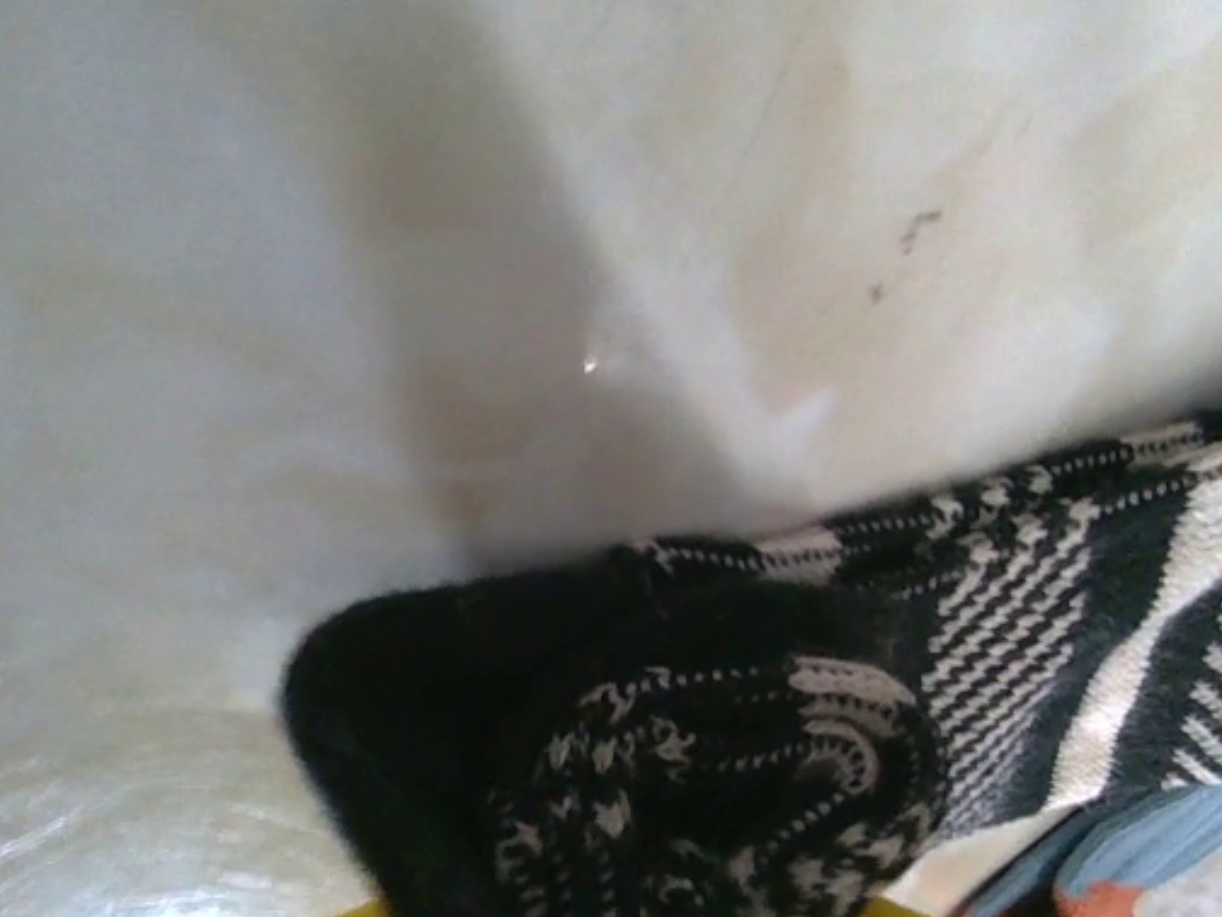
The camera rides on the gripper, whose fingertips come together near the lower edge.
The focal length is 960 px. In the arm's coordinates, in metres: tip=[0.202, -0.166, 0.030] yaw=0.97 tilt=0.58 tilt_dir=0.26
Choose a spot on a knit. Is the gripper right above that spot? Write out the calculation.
Knit: at (619, 741)
Spot straight below the gripper: (562, 756)
Gap right in the picture ≈ 0.000 m
Gap up in the picture ≈ 0.028 m
Picture right, in the arm's axes = (cos(yaw), sin(yaw)) = (cos(0.97), sin(0.97)) = (0.565, 0.825)
Picture up, in the arm's axes = (-sin(yaw), cos(yaw)) = (-0.825, 0.565)
Move = gap right * picture right + gap up * picture up = 0.000 * (0.565, 0.825) + 0.028 * (-0.825, 0.565) = (-0.023, 0.016) m
New position = tip + move = (0.202, -0.166) + (-0.023, 0.016) = (0.179, -0.150) m
Length of the move = sqrt((-0.023)^2 + 0.016^2) = 0.028 m
Lined up (within 0.02 m)? 0.028 >= 0.02, so no
